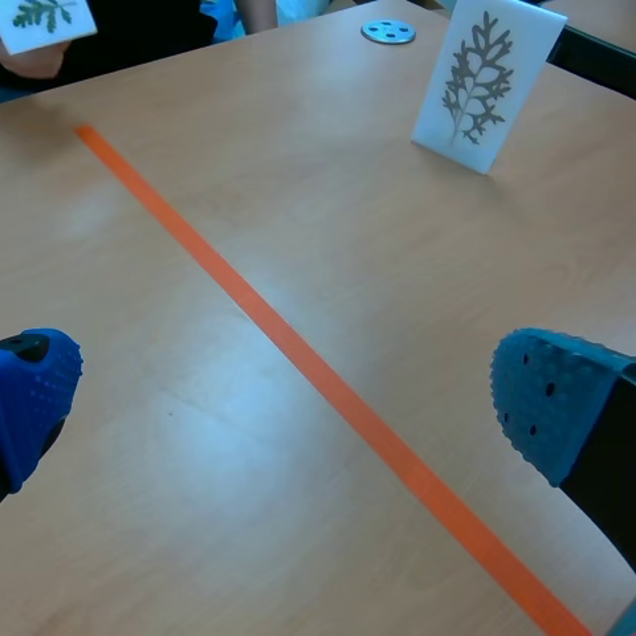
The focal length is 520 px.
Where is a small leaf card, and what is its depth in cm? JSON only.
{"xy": [498, 43], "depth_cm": 45.2}
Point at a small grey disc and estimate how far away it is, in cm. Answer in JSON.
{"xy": [387, 32], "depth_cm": 72.8}
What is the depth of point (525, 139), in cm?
57.0
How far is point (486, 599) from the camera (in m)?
0.278
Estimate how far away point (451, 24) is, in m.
0.469
